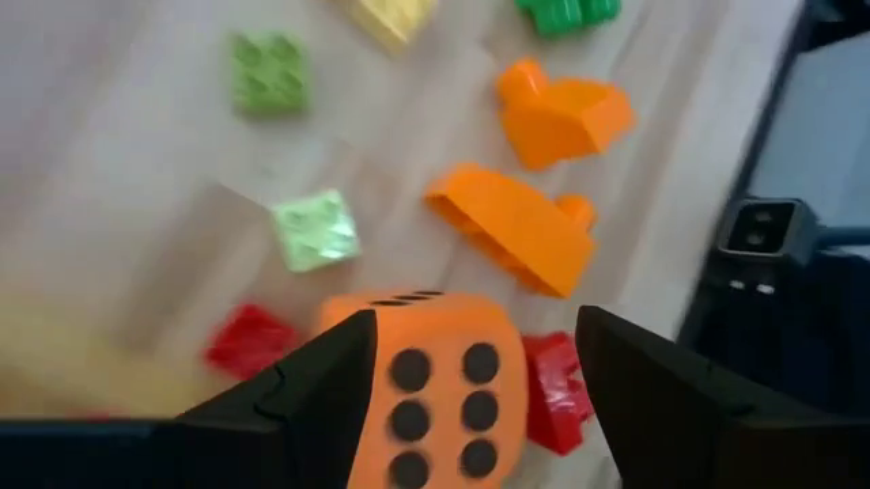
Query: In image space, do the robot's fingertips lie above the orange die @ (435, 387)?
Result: Yes.
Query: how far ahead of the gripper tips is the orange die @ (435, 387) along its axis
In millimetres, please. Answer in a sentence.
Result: The forward distance from the fingertips along the gripper's axis to the orange die @ (435, 387) is 41 mm.
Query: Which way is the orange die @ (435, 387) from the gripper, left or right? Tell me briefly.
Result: The orange die @ (435, 387) lies to the gripper's left.
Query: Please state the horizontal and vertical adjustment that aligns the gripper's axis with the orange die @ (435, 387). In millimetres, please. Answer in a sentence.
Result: Move the gripper 11 mm to the left and 50 mm down.
